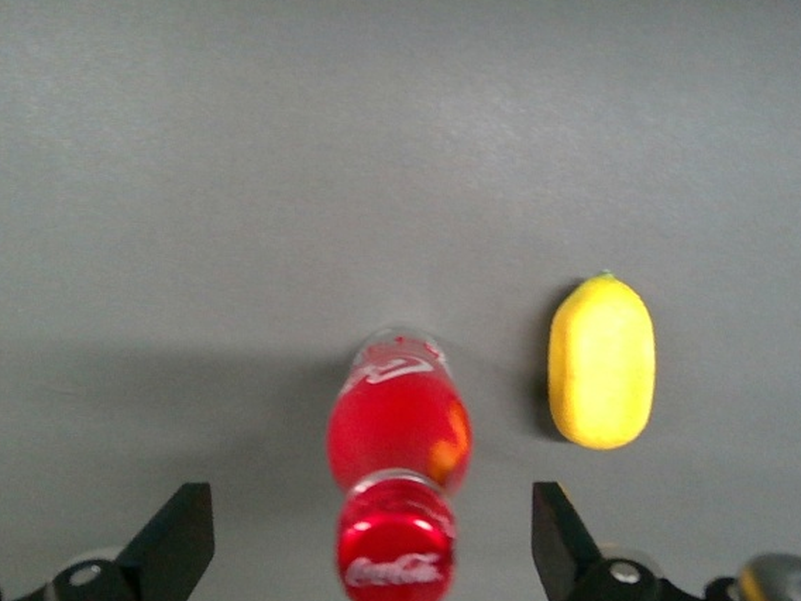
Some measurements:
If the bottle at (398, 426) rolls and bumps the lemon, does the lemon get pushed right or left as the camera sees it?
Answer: right
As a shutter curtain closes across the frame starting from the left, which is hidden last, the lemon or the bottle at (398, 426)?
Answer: the lemon
